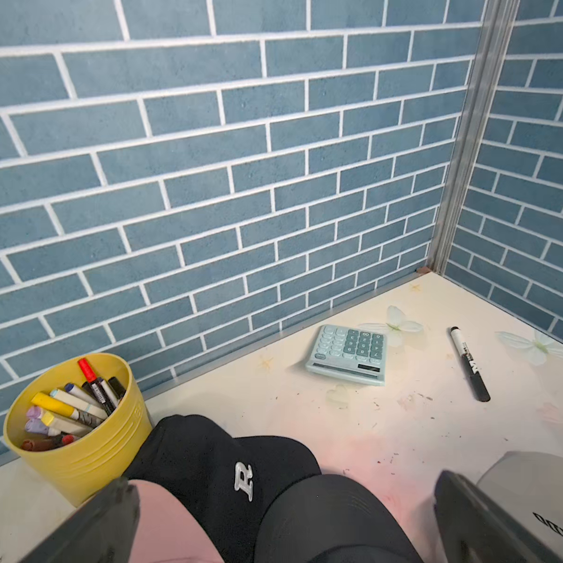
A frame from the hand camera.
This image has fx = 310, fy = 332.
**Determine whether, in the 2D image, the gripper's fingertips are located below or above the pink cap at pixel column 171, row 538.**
The gripper's fingertips appear above the pink cap at pixel column 171, row 538 in the 2D image.

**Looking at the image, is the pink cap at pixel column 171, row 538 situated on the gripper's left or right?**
Looks like left.

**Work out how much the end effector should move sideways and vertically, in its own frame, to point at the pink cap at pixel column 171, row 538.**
The alignment correction needed for the pink cap at pixel column 171, row 538 in the tool frame is 97mm to the left and 203mm down.

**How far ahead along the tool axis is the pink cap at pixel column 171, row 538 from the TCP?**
94mm ahead.

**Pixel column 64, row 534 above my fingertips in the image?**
No.

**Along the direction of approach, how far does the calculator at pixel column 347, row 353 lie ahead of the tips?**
369mm forward.

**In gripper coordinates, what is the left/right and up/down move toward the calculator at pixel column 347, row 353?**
Move the gripper 103mm to the right and 220mm down.

